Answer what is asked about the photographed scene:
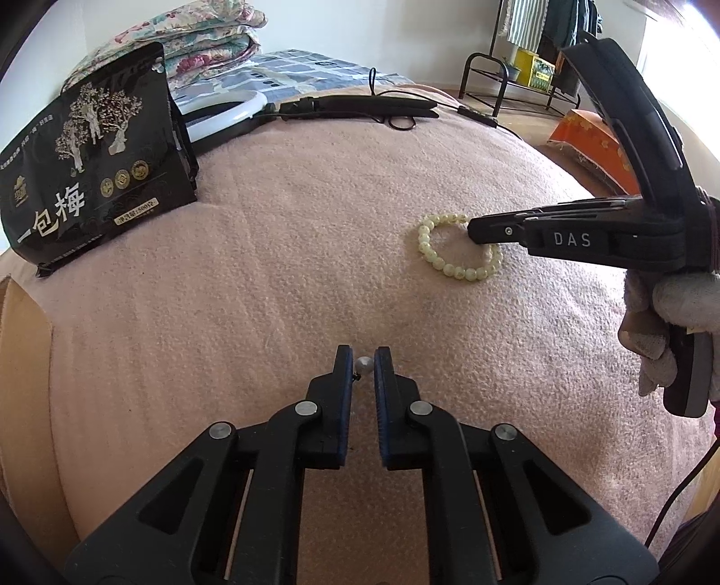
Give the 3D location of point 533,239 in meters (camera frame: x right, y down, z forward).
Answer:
(0.081, -0.021, 0.110)

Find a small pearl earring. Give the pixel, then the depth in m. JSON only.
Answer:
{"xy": [363, 365], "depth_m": 0.127}

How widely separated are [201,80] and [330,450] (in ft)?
3.341

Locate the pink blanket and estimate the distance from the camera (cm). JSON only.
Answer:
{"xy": [269, 279], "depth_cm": 15.9}

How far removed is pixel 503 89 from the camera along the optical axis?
1201 millimetres

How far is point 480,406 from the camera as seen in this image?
121mm

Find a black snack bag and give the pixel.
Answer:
(90, 171)

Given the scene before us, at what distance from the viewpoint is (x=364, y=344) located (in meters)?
0.138

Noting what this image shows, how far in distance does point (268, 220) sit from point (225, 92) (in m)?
0.562

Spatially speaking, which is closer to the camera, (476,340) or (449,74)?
(476,340)

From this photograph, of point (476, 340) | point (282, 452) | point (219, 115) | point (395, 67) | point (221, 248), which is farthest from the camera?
point (395, 67)

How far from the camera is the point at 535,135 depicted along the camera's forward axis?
1273 millimetres

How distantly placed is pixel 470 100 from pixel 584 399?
2007 millimetres

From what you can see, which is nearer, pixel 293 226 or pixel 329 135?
pixel 293 226

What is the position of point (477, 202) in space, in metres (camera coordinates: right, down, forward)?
(0.100, -0.070, 0.217)

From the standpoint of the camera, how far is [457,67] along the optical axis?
1.512m

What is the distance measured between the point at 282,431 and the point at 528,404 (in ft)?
0.415

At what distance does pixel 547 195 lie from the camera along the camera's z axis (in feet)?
0.794

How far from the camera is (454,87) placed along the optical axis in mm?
1647

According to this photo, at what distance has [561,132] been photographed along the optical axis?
1.060 metres
